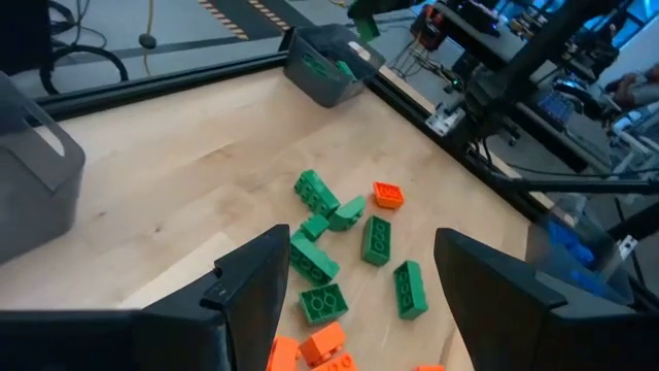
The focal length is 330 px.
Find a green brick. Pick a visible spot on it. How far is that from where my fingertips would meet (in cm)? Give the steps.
Where the fingertips would meet: pixel (363, 247), depth: about 11.0 cm
Green brick: pixel (410, 295), depth: about 40.1 cm
Ahead = object depth - fingertip depth = 40.1 - 11.0 = 29.1 cm
Right of the fingertips: about 8.4 cm
Down from the fingertips: about 10.9 cm
Distance = sqrt(ahead^2 + right^2 + down^2) = sqrt(29.1^2 + 8.4^2 + 10.9^2) = 32.2 cm
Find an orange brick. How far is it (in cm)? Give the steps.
Location: (389, 199)
Opposite edges: (375, 193), (403, 198)
Size in the image = sqrt((403 - 375)^2 + (198 - 193)^2) = 28 px
Physical size: about 4.5 cm
Depth = focal length * physical size / size in the image = 330 * 4.5 / 28 = 53.0 cm
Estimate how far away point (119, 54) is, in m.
1.735
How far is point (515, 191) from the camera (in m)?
0.734
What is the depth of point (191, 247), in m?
0.338
